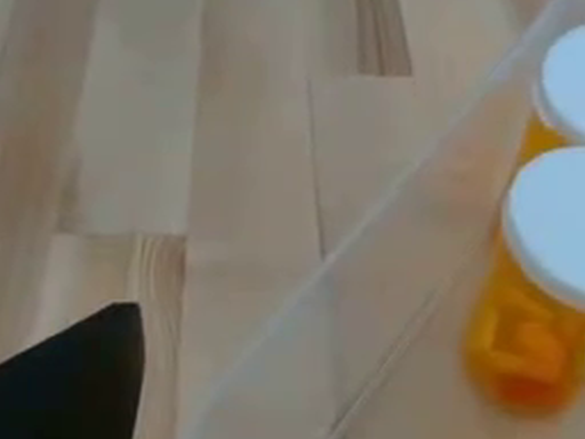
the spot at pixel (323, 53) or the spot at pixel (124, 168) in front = The spot at pixel (124, 168)
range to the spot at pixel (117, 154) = 10.6 inches
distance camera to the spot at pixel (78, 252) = 9.5 inches
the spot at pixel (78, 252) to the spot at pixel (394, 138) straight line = 4.8 inches
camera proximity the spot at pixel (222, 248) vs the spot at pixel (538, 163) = The spot at pixel (538, 163)
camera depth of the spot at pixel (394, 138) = 11.0 inches
